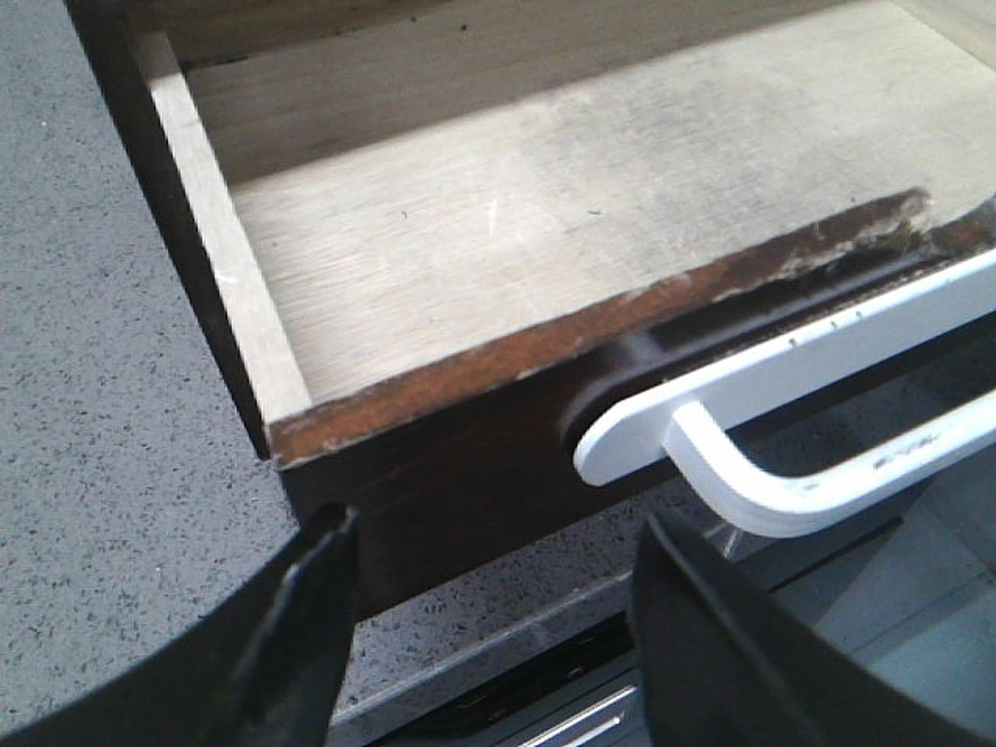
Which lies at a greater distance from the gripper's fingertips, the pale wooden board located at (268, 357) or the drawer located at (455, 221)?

the drawer

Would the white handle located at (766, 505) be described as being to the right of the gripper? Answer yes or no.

yes

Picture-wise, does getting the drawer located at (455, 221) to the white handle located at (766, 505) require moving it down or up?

down

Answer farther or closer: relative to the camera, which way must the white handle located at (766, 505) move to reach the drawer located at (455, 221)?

farther

